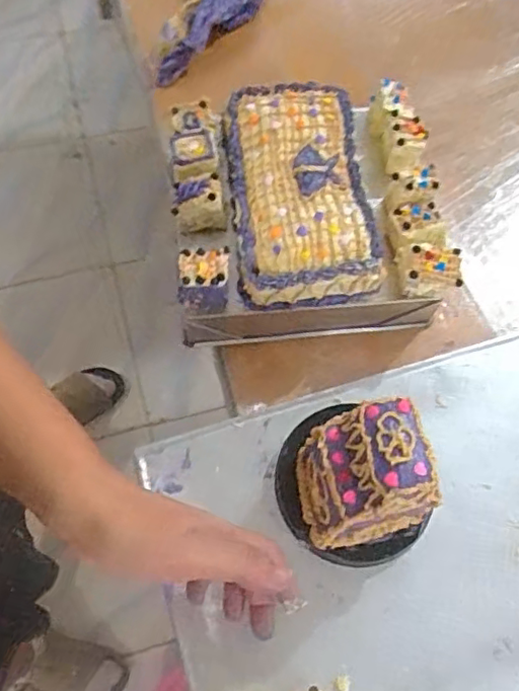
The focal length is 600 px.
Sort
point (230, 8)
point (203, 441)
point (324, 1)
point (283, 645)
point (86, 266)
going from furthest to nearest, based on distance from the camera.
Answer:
1. point (86, 266)
2. point (324, 1)
3. point (230, 8)
4. point (203, 441)
5. point (283, 645)

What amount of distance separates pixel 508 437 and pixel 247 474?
0.20 metres

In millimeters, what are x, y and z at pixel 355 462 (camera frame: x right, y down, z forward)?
(59, 72, 369)

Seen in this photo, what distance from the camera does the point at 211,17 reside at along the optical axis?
609 millimetres

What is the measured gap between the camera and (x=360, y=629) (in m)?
0.41

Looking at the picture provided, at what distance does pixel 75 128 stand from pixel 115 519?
1417 millimetres

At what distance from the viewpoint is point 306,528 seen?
42.7cm

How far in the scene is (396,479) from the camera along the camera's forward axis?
0.34 meters

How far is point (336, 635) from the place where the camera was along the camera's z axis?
1.337ft

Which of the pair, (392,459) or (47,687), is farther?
(47,687)

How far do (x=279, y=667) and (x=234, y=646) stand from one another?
3.2cm

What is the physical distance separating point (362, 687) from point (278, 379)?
0.23 m

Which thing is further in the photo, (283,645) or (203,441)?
(203,441)

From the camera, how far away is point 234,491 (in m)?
0.45

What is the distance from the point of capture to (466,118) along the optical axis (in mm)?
599

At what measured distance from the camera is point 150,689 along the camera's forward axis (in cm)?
99.1

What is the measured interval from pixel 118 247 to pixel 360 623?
1.13 metres

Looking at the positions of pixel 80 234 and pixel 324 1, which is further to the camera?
pixel 80 234

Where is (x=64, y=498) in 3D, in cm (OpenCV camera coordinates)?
(-9.8, 7.7, 30.1)

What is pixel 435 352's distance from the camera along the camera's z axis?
49.2 cm

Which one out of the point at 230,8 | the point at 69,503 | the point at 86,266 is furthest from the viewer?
the point at 86,266

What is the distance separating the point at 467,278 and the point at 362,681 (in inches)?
13.05

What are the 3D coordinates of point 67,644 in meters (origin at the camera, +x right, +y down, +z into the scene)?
(-0.316, 0.493, 0.989)
